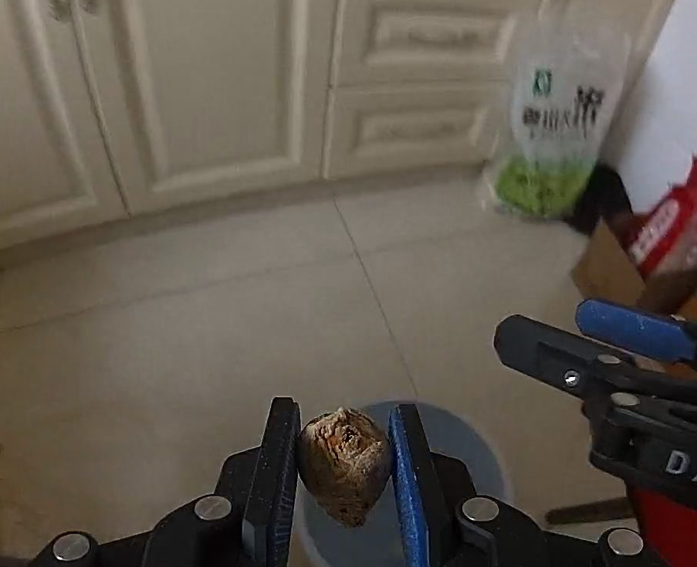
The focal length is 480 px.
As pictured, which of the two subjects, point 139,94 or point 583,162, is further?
point 583,162

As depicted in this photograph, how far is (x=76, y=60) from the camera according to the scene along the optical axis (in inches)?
23.59

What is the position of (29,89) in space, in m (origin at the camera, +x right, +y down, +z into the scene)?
(-0.500, -0.311, 0.599)

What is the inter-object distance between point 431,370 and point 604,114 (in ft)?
2.211

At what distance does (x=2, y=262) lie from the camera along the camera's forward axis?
85.6cm

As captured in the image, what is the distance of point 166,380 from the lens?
2.570 ft

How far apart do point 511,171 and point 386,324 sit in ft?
1.502

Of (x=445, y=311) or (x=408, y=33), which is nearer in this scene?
(x=408, y=33)

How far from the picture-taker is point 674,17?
0.821m

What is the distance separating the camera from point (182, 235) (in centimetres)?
97.7

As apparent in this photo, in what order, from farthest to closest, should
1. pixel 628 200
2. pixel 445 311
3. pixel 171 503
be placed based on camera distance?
pixel 628 200
pixel 445 311
pixel 171 503

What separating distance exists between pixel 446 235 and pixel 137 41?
2.447 feet

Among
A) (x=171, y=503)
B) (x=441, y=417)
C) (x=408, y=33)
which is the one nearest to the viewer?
(x=441, y=417)

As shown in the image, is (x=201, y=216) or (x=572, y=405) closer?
(x=572, y=405)

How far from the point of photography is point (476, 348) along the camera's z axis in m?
0.898

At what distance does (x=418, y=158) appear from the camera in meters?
1.034

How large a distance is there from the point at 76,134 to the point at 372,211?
646 millimetres

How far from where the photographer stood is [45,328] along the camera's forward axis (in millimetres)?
804

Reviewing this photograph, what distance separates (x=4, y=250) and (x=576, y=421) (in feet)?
3.971

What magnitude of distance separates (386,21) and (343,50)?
8.9 cm

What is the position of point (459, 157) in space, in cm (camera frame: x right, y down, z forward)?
(25.6, -28.9, 107.2)

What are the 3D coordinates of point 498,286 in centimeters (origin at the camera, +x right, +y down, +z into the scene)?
(31.9, 0.5, 99.8)

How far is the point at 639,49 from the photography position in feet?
2.983
